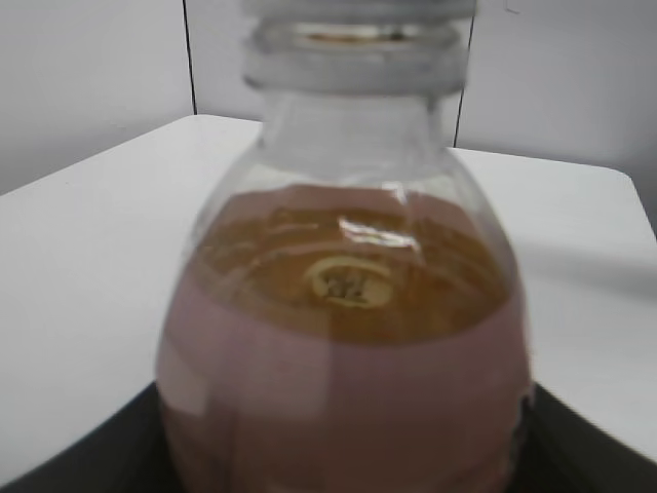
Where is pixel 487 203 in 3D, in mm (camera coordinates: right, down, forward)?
(145, -24, 464)

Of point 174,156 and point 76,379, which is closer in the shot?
point 76,379

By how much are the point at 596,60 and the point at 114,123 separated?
56.0 centimetres

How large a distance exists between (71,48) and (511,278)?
51.3 cm

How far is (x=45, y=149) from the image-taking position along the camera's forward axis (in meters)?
0.559

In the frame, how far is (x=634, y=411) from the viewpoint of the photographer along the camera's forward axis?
25.5 centimetres

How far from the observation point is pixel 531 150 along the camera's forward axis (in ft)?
1.959

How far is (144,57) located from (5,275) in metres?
0.402

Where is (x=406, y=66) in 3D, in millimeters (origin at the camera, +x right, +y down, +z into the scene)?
(93, -197, 609)

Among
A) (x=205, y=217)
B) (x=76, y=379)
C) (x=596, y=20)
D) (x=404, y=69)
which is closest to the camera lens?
(x=76, y=379)

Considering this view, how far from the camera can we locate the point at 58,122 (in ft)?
1.855

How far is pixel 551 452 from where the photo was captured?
80mm

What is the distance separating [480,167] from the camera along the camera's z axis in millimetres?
558

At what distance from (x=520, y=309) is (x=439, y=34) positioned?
1.225 ft

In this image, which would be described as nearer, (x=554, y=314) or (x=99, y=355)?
(x=99, y=355)

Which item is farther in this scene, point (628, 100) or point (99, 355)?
point (628, 100)

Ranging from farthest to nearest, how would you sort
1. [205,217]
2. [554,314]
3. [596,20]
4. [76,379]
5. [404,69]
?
[404,69] → [596,20] → [205,217] → [554,314] → [76,379]

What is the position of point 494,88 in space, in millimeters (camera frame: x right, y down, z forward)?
(190, -162, 582)

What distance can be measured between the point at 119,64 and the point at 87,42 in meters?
0.049

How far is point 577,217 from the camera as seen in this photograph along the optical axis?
0.454 metres

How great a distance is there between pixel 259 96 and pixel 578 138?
40.0 centimetres

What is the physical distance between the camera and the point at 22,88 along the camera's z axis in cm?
51.7

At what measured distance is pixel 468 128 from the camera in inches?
24.11
